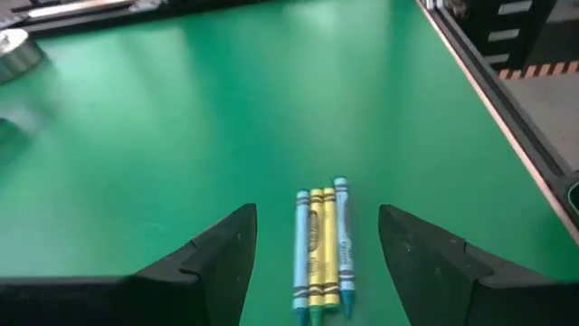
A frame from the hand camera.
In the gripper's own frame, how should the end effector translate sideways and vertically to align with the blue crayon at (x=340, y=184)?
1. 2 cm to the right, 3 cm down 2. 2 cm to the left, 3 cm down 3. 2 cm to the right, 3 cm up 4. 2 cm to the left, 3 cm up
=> 1.
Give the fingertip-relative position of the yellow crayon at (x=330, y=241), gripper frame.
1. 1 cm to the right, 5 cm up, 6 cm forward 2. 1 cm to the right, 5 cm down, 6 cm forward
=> 2.
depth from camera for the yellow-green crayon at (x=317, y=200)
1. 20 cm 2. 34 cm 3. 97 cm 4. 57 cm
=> 1.
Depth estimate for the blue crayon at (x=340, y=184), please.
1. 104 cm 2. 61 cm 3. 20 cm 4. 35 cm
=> 3.
